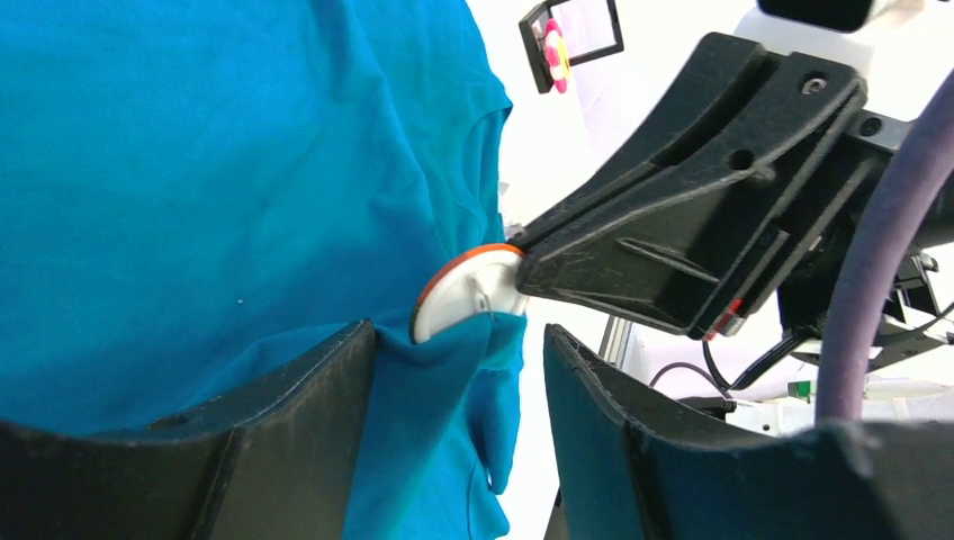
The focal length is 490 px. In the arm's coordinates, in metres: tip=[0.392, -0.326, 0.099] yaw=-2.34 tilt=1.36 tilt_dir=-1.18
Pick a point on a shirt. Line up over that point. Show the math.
Shirt: at (225, 169)
Going straight down, the gripper lands at: (457, 331)
Error right in the image: about -0.029 m
Error up in the image: about 0.060 m
Image right, in the arm's axes = (cos(yaw), sin(yaw)) = (cos(-2.34), sin(-2.34)) = (-0.696, -0.718)
Image up, in the arm's axes = (-sin(yaw), cos(yaw)) = (0.718, -0.696)
Move = error right * image right + error up * image up = -0.029 * (-0.696, -0.718) + 0.060 * (0.718, -0.696) = (0.063, -0.021) m
Goal = tip + move = (0.392, -0.326) + (0.063, -0.021) = (0.455, -0.347) m
Length of the move = sqrt(0.063^2 + (-0.021)^2) = 0.066 m
Already lined up (within 0.02 m)? 0.066 >= 0.02, so no
